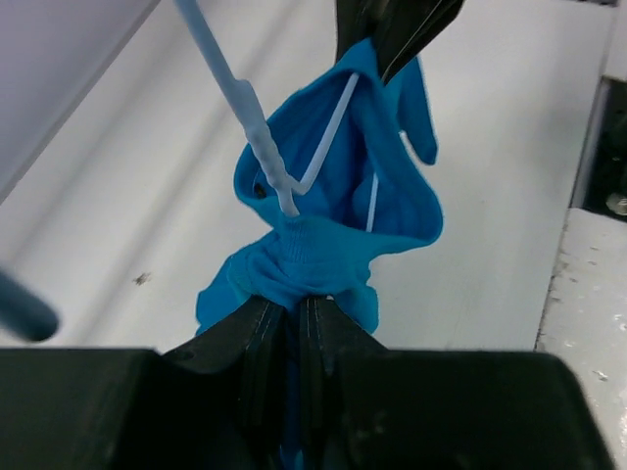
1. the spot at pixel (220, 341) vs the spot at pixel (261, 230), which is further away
the spot at pixel (261, 230)
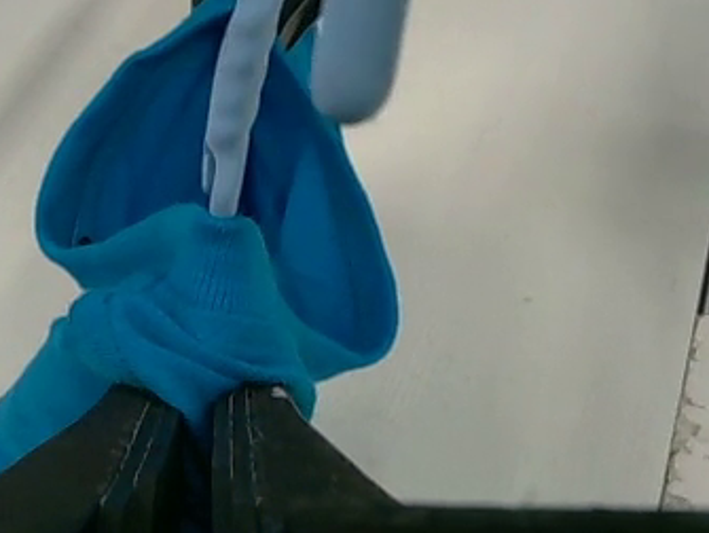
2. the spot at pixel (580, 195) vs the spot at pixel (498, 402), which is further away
the spot at pixel (580, 195)
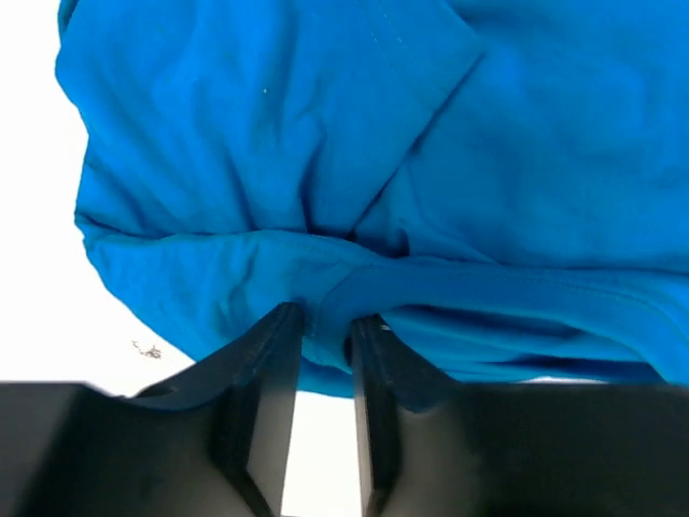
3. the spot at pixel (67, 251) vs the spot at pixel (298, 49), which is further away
the spot at pixel (67, 251)
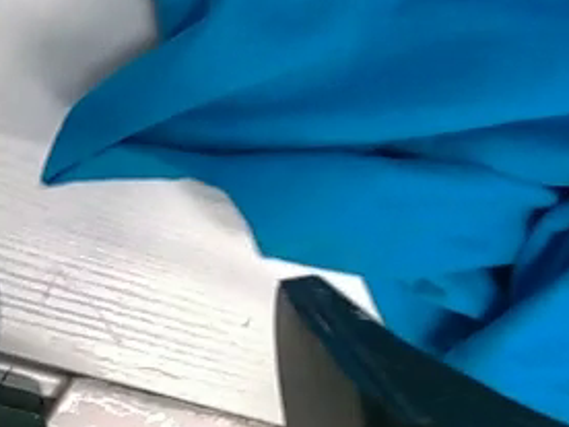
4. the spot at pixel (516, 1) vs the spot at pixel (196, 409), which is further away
the spot at pixel (196, 409)
